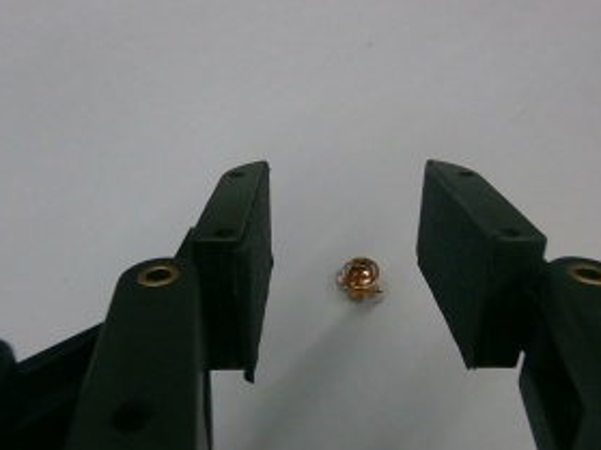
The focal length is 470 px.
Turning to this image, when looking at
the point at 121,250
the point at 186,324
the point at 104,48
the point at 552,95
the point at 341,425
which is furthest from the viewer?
the point at 104,48

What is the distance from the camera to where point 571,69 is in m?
0.190

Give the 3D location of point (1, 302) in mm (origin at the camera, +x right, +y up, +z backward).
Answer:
(-91, -24, -145)

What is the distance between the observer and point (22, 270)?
5.92 inches

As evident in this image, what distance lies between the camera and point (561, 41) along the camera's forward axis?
200 millimetres

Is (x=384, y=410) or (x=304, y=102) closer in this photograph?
(x=384, y=410)

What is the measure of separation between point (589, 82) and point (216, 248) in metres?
0.180

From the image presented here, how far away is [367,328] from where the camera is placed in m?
0.136

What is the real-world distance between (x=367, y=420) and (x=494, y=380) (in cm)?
3.7

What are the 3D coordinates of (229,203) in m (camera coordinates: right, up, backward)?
(-0.014, 0.004, -0.094)

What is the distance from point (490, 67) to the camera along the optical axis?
19.2 centimetres

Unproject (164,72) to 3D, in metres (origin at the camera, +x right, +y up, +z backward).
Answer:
(-0.057, 0.064, -0.197)

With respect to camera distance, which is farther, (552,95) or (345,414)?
(552,95)

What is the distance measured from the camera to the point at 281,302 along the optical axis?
14.1 cm

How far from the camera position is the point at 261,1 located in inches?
8.67

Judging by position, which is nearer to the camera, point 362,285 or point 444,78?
point 362,285

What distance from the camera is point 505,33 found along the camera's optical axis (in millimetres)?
204

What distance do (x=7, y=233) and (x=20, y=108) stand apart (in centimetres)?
6.0

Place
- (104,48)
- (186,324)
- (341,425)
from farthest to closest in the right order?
(104,48)
(341,425)
(186,324)

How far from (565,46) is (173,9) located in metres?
0.177

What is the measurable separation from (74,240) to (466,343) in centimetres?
12.8

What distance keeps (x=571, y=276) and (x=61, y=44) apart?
220mm

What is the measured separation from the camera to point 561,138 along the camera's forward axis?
0.171 meters
